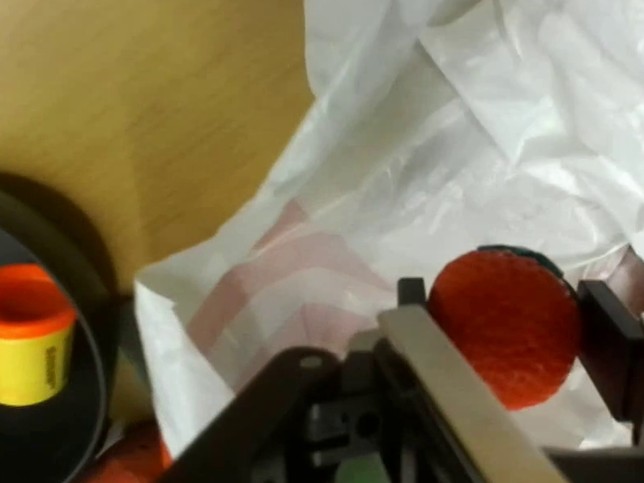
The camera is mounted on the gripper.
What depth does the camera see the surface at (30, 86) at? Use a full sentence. Seen from the camera, the surface at (30, 86) lies at a depth of 288 millimeters.
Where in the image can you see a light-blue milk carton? I'd need a view that shows the light-blue milk carton, and this one doesn't.
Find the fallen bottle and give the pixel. No fallen bottle in view, so I can't say.
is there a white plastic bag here Yes.
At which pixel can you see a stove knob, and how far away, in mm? No stove knob in view, so I can't say.
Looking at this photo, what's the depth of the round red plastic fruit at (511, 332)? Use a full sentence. In this image, the depth of the round red plastic fruit at (511, 332) is roughly 143 millimeters.
